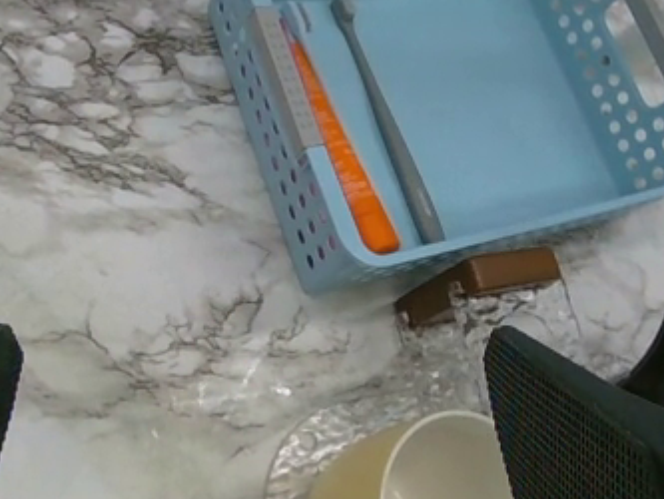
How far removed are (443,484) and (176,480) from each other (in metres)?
0.129

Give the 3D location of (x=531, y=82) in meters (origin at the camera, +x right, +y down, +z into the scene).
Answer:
(0.144, -0.121, 0.576)

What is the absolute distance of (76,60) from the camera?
429 mm

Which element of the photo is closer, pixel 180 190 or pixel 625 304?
pixel 180 190

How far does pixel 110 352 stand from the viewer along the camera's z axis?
1.257ft

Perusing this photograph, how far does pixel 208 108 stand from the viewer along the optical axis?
0.455m

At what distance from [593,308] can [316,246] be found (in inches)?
8.76

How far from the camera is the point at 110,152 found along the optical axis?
419 mm

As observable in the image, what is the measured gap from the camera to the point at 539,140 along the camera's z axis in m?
0.560

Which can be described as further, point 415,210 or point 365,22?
point 365,22

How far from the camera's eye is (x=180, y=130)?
1.451 ft

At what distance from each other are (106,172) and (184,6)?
126 millimetres

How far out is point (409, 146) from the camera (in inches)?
20.00

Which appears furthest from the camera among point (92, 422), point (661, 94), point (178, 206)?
point (661, 94)

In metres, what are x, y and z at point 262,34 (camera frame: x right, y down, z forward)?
(-0.035, -0.107, 0.388)

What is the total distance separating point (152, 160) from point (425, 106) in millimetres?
194

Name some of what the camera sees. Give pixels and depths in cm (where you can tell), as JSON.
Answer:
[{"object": "thin toothbrush", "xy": [383, 120], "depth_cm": 49.9}, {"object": "orange toothpaste tube", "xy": [343, 148]}, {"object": "light blue mesh basket", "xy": [499, 78]}]

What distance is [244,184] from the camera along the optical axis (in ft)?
1.470
